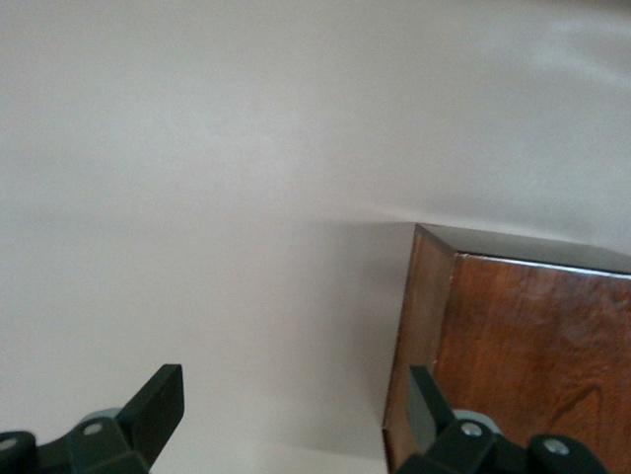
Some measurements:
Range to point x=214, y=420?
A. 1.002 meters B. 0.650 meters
B
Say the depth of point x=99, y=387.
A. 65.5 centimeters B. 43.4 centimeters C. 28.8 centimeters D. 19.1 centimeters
A
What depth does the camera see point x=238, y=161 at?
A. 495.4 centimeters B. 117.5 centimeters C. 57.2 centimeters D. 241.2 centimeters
C
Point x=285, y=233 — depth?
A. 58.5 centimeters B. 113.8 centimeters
A
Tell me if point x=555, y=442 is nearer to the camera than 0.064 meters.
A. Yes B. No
B
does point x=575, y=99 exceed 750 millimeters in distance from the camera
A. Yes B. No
B
